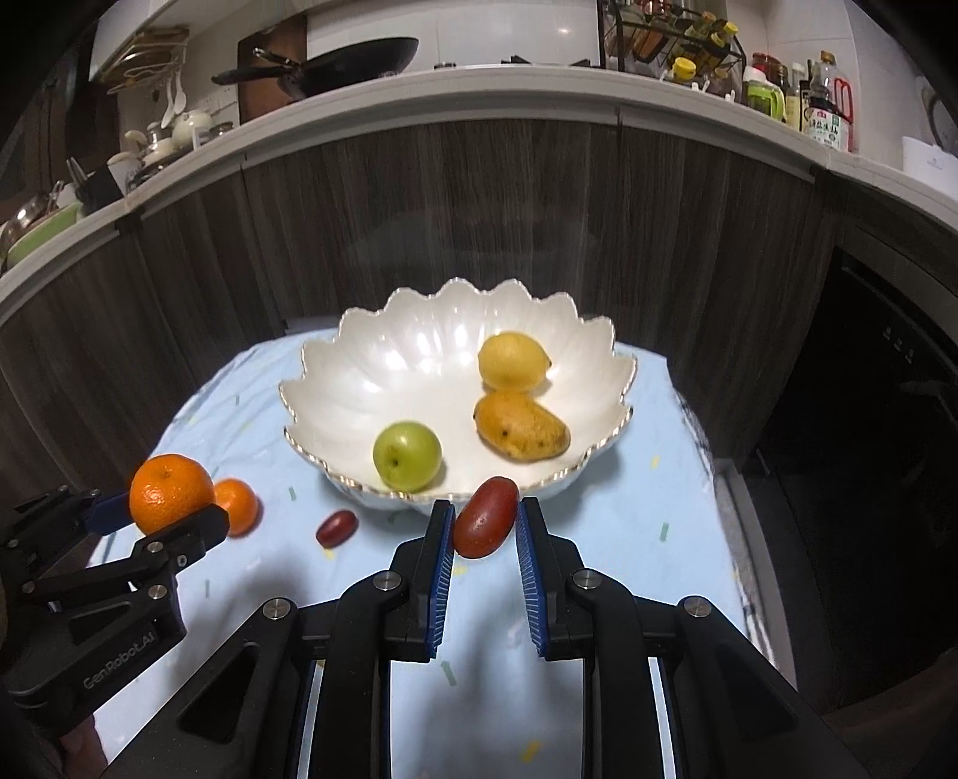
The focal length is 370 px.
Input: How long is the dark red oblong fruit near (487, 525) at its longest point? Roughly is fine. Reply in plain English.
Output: The longest side of the dark red oblong fruit near (487, 525) is approximately 3 centimetres.
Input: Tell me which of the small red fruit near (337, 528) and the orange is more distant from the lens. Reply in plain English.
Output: In terms of distance to the camera, between the small red fruit near (337, 528) and the orange the larger belongs to the small red fruit.
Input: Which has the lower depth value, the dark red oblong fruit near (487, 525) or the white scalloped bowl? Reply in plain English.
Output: Of the two, the dark red oblong fruit near (487, 525) and the white scalloped bowl, the one nearest the camera is the dark red oblong fruit.
